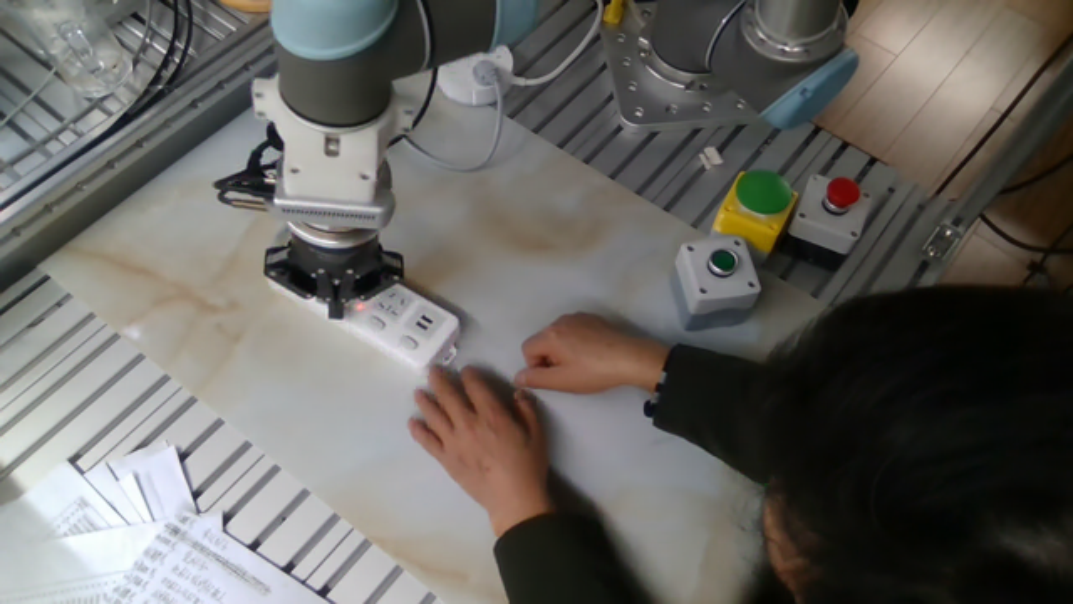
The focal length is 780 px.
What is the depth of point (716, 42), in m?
0.902
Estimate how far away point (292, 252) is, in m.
0.682
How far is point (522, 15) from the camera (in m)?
0.550
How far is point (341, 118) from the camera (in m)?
0.520
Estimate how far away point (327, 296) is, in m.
0.739
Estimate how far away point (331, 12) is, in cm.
45.2
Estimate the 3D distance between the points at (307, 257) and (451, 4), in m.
0.255
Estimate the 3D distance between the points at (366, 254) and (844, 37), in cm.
55.3
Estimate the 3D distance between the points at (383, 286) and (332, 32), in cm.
30.8
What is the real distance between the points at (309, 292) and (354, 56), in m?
0.307
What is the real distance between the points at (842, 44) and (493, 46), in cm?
45.3
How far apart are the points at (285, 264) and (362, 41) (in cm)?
28.9
